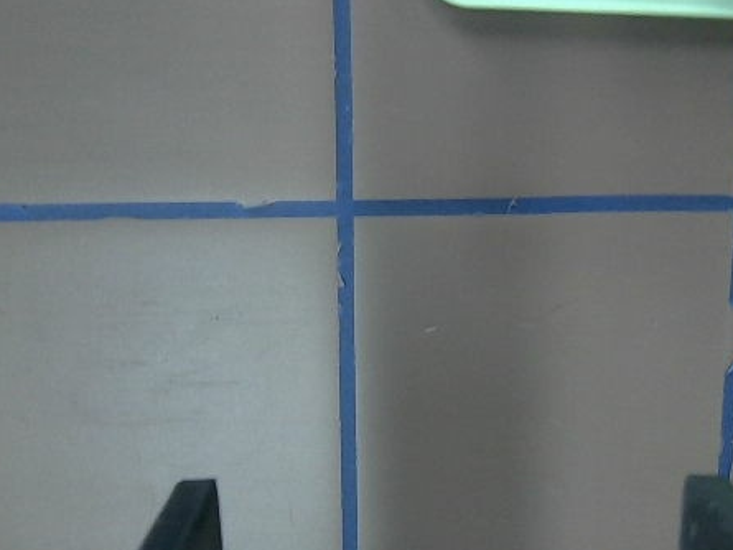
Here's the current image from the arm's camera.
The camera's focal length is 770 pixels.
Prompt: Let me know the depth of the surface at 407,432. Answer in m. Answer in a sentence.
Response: Its depth is about 0.473 metres.

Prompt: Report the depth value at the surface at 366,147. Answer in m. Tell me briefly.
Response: Roughly 0.453 metres.

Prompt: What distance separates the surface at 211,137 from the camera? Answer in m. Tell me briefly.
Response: About 0.453 metres.

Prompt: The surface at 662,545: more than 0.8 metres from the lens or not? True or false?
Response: false

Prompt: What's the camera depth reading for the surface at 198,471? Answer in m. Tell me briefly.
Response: 0.478 metres.

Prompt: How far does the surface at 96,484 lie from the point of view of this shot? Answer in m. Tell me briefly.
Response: Maybe 0.480 metres.

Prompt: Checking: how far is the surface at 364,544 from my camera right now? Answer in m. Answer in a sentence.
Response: Its depth is about 0.483 metres.

